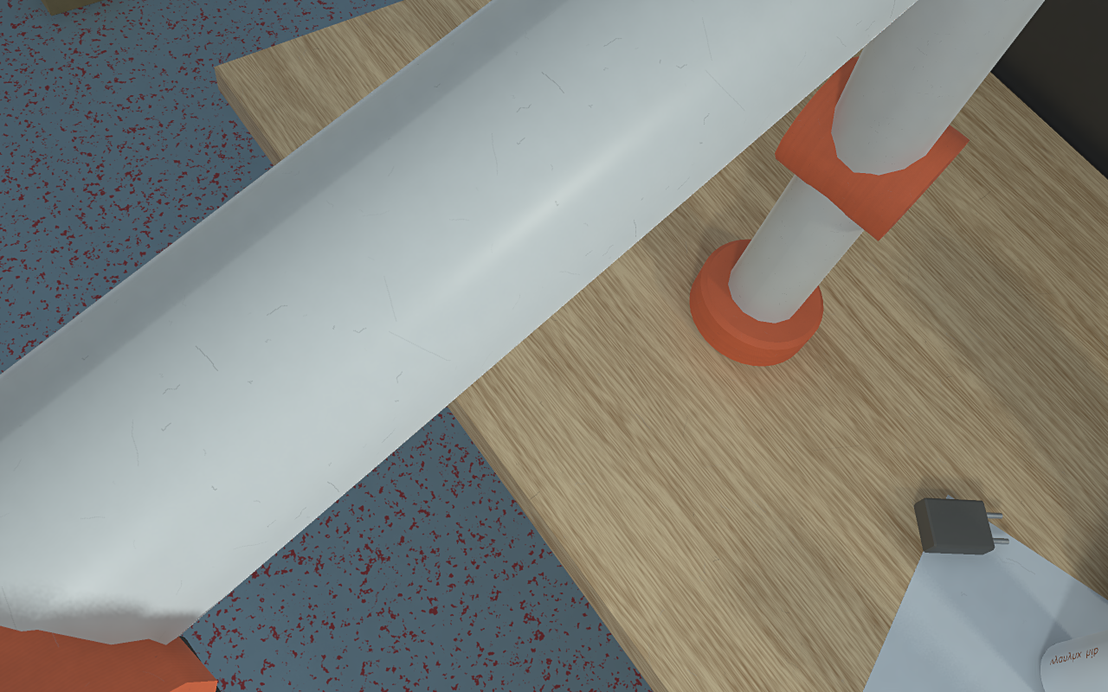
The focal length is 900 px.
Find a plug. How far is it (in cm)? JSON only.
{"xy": [956, 526], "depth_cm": 63.3}
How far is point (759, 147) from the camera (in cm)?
79.6
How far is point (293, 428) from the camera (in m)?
0.150
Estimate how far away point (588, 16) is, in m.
0.163
